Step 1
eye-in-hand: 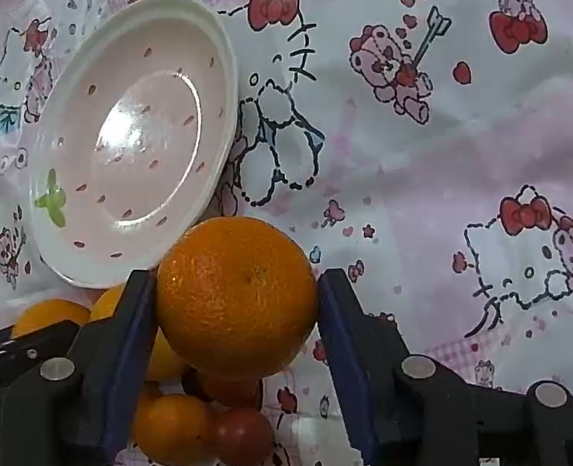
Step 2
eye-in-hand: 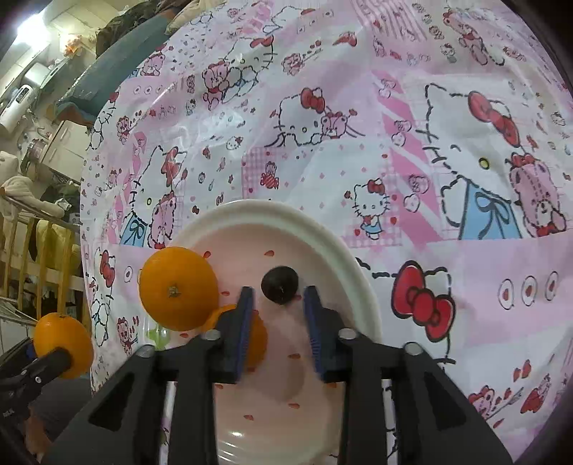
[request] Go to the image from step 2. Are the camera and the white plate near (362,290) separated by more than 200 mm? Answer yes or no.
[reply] No
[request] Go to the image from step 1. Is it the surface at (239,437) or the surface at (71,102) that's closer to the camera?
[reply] Going with the surface at (239,437).
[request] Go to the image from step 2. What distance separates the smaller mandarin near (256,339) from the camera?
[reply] About 125 mm from the camera.
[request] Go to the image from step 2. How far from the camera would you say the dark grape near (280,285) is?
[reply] It's 135 mm away.
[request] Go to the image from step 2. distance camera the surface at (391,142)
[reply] About 133 mm.
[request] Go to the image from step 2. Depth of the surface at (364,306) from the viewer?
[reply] Looks like 101 mm.
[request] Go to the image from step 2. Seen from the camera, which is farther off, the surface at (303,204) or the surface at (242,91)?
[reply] The surface at (242,91) is further away.
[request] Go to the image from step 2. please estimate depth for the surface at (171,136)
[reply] 242 mm.
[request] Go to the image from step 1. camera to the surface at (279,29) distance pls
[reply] Maybe 238 mm.
